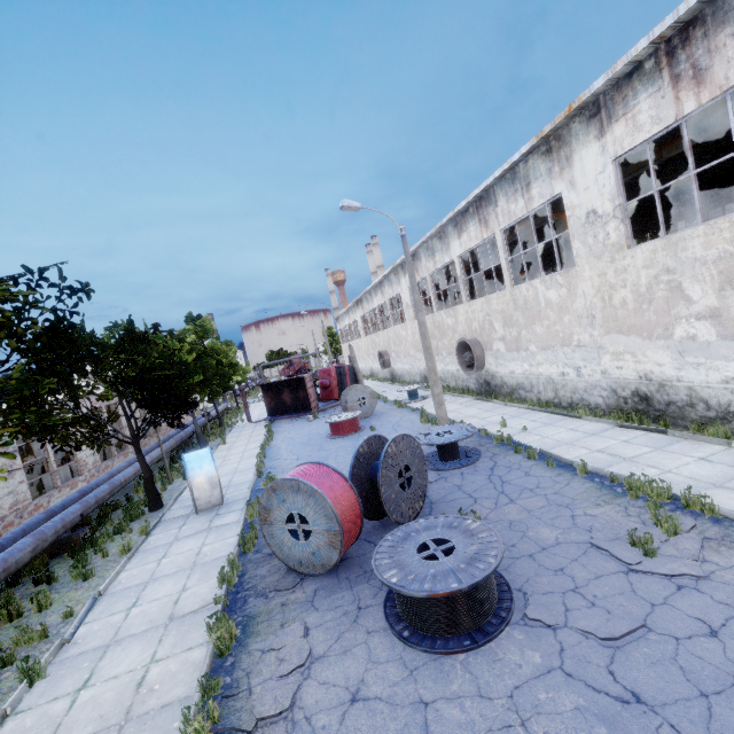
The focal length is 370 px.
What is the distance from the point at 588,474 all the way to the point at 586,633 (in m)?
5.09

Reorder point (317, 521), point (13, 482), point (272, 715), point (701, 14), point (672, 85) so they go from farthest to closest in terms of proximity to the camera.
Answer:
point (13, 482)
point (672, 85)
point (701, 14)
point (317, 521)
point (272, 715)

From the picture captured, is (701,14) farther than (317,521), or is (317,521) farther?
(701,14)

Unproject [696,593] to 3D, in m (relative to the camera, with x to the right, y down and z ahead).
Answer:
(4.54, 3.12, 5.05)

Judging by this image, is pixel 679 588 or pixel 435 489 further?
pixel 435 489

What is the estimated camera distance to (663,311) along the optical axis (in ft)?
33.9

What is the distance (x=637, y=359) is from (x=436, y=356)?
15103 mm

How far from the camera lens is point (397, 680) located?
4762 mm

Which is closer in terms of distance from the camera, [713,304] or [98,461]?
[713,304]

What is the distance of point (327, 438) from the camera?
19.2 meters

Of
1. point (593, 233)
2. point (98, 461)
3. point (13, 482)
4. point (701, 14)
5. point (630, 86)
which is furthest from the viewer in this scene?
point (98, 461)

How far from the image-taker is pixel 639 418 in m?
11.2

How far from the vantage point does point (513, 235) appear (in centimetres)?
1986

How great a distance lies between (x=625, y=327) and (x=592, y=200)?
4174 mm

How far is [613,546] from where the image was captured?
248 inches

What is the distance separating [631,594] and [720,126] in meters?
13.1

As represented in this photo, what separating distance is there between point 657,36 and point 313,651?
14.6m

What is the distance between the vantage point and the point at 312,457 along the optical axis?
643 inches

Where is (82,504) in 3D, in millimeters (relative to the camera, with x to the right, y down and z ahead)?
(-9549, 4592, 12297)

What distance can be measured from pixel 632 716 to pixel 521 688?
3.54 ft

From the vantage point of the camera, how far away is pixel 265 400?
104 feet

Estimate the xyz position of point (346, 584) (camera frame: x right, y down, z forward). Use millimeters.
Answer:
(-380, 4115, 6949)

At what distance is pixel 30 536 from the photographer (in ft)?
32.6
